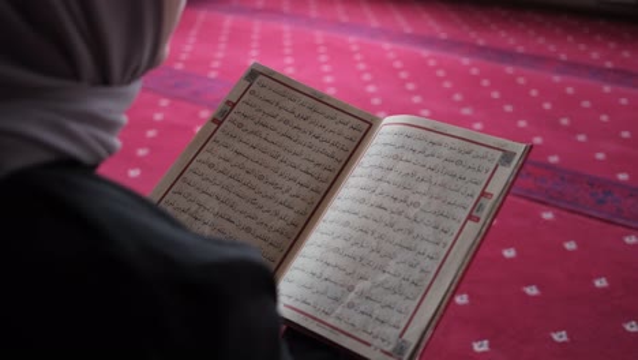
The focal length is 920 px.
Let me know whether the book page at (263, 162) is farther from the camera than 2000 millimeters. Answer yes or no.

no

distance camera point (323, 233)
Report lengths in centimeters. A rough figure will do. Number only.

85

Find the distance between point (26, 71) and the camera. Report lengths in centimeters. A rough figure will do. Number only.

62

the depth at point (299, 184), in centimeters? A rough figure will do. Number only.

87

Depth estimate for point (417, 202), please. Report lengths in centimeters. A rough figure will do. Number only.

83

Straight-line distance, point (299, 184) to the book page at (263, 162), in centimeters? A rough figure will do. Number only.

4

